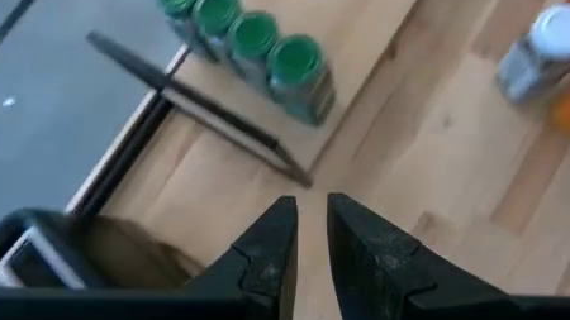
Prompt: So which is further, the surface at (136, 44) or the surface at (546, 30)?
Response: the surface at (136, 44)

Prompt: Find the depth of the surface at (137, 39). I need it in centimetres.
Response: 149.7 cm

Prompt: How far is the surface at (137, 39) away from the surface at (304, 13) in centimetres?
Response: 122.2 cm

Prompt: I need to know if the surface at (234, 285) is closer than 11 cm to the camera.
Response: yep

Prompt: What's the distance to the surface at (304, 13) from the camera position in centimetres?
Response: 45.8 cm

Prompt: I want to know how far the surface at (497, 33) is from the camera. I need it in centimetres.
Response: 45.8 cm

